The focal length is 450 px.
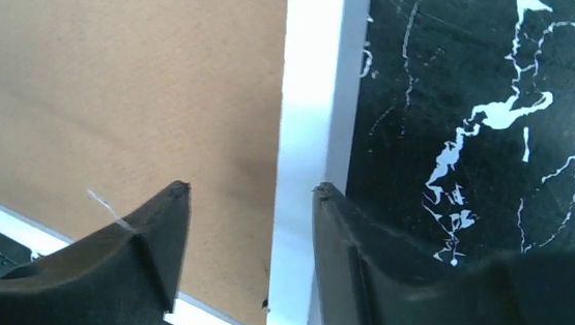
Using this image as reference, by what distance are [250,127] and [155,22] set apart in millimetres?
57

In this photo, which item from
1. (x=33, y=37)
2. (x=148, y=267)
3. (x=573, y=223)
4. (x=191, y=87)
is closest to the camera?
(x=148, y=267)

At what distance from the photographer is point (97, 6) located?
184 mm

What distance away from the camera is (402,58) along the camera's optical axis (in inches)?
5.95

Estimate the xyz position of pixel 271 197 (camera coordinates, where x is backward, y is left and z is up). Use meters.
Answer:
(-0.180, 0.006, -0.014)

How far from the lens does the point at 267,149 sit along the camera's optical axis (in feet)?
0.566

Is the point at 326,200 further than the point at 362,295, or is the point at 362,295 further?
the point at 326,200

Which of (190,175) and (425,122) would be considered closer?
(425,122)

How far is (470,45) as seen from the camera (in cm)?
14.0

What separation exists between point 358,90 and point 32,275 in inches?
4.77

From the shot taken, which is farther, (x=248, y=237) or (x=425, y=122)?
(x=248, y=237)

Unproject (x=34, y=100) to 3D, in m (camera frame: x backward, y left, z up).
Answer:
(-0.228, 0.132, 0.032)

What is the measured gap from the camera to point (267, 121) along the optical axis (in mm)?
167

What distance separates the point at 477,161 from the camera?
152 millimetres

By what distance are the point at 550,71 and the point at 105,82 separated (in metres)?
0.173

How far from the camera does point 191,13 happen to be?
16.5 cm

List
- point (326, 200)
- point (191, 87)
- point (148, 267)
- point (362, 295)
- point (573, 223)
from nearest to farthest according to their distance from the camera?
point (362, 295), point (148, 267), point (326, 200), point (573, 223), point (191, 87)

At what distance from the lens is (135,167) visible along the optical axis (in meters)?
0.209

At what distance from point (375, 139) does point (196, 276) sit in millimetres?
109

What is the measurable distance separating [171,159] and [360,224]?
0.380 ft

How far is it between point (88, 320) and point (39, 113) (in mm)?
198

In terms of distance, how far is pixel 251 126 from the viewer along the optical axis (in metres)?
0.171

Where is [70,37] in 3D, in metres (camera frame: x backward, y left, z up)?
(-0.199, 0.099, 0.057)
